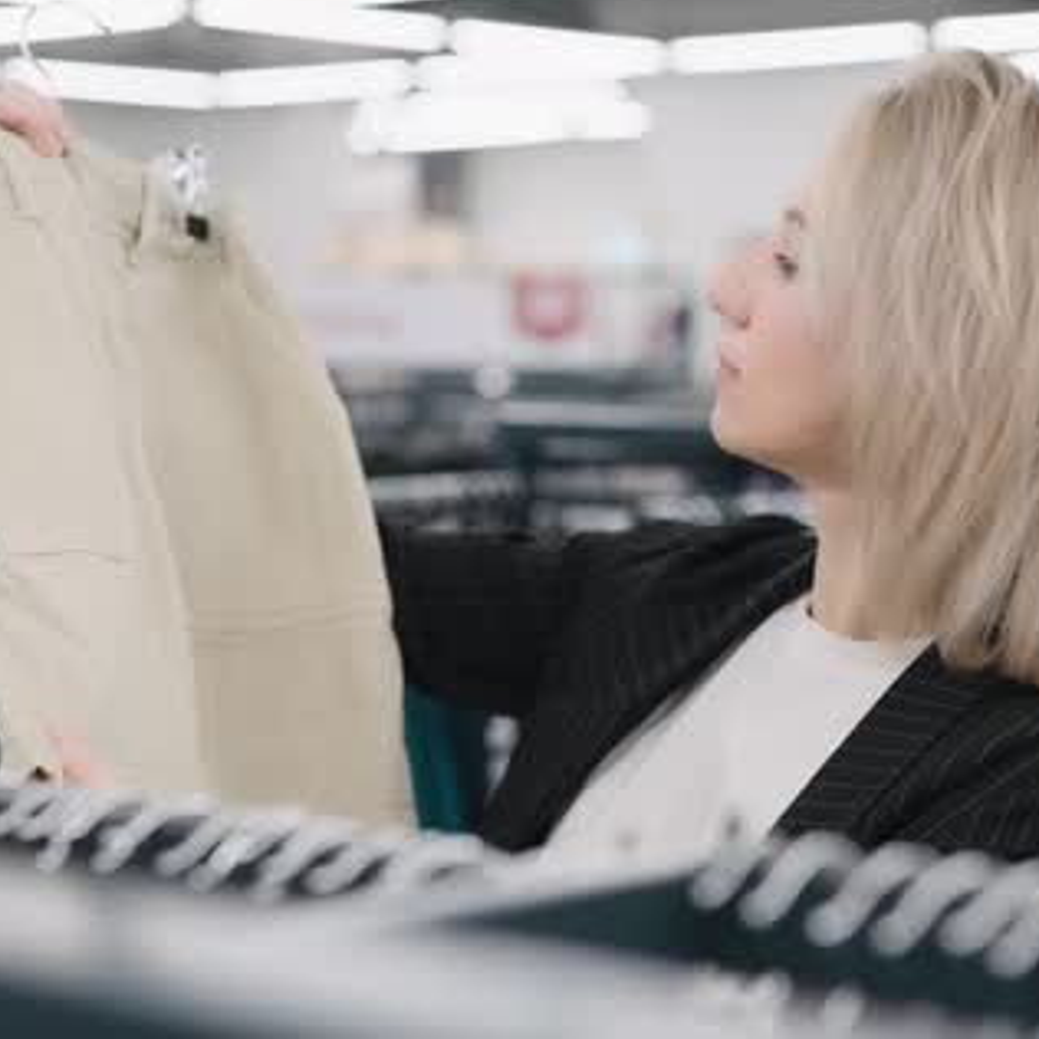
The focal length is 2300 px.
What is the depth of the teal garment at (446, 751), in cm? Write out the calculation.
Opposite edges: (444, 701), (449, 831)
Physical size ≈ 14.8 cm
Size in pixels = sqrt((449 - 444)^2 + (831 - 701)^2) = 130 px
Distance from the camera = focal length * physical size / size in pixels = 2300 * 14.8 / 130 = 261.8 cm
